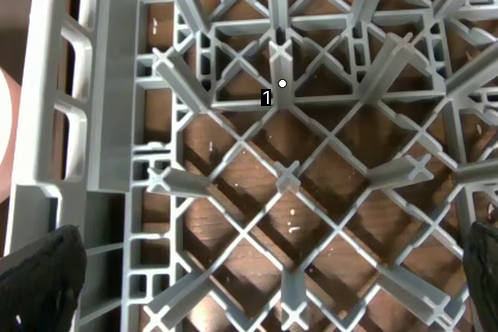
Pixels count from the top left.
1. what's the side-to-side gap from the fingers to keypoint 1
Estimate: 0.7 cm to the right.
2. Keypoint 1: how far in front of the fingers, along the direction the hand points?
About 11.2 cm.
